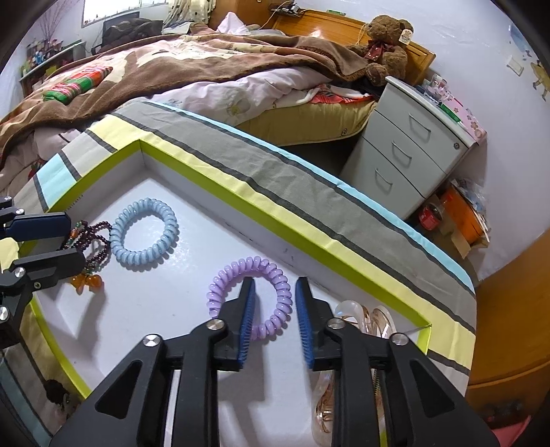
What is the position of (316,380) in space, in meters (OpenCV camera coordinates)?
(0.027, 0.093, 0.107)

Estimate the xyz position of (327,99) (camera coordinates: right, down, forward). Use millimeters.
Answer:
(192, -474, 638)

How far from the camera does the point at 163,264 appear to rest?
0.412 feet

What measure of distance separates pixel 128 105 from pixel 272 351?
1.231 feet

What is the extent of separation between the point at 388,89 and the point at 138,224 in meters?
0.867

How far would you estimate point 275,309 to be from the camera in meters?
0.124

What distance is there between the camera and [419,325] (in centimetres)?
11.3

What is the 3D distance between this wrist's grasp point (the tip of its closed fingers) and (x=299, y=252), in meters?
0.028

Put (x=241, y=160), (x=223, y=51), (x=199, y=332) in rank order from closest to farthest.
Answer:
(x=199, y=332)
(x=241, y=160)
(x=223, y=51)

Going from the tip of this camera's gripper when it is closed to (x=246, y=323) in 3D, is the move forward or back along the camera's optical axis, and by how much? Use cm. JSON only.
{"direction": "back", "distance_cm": 4.6}

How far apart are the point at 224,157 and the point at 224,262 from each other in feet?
0.360

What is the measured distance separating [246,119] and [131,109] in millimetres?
324

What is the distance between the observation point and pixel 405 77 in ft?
2.206

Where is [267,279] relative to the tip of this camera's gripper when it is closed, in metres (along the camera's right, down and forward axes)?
(-0.005, -0.005, 0.007)

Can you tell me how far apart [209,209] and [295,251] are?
0.070 m

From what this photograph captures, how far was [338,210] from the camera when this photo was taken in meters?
0.187

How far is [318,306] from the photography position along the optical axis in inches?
3.72

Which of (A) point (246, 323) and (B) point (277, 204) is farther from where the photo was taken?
(B) point (277, 204)

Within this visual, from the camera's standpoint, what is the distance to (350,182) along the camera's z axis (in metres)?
0.945

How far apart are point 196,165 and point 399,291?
0.215 meters

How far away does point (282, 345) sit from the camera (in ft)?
0.380

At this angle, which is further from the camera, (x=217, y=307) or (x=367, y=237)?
(x=367, y=237)

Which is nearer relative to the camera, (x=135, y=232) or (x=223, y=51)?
(x=135, y=232)

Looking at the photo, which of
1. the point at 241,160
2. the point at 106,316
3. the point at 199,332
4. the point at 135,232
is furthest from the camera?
the point at 241,160

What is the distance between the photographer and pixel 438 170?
0.558m

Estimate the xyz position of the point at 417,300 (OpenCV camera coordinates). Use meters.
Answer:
(0.132, 0.063, 0.153)

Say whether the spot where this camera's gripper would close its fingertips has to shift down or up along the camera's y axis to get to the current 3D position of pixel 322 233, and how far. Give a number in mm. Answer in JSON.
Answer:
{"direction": "up", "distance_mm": 34}
